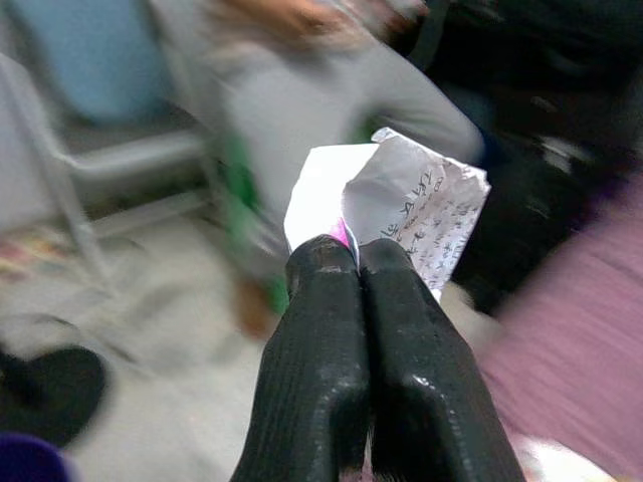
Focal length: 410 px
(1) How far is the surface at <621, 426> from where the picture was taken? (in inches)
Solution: 16.2in
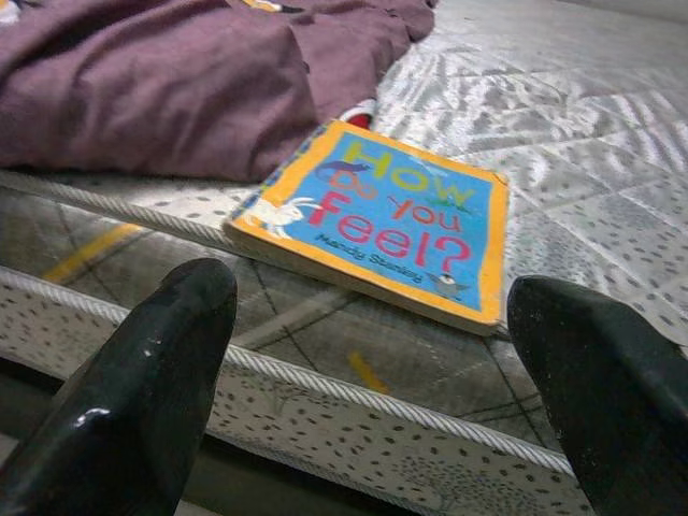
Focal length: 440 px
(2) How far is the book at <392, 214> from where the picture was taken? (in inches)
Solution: 11.8in
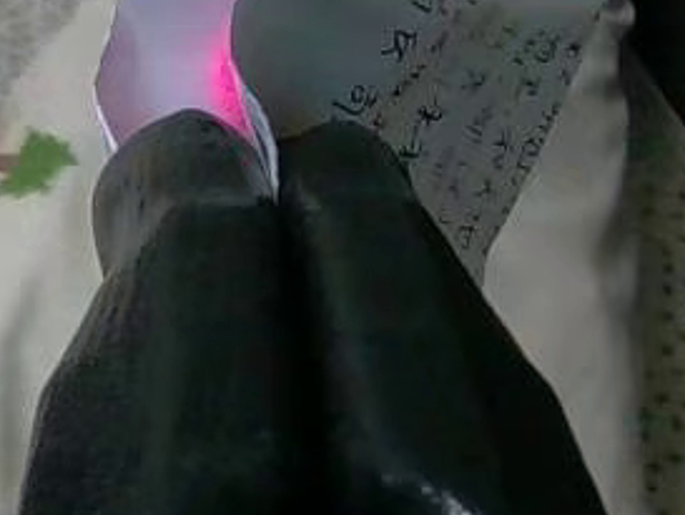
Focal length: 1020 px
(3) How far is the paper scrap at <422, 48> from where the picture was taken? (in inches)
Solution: 5.0in
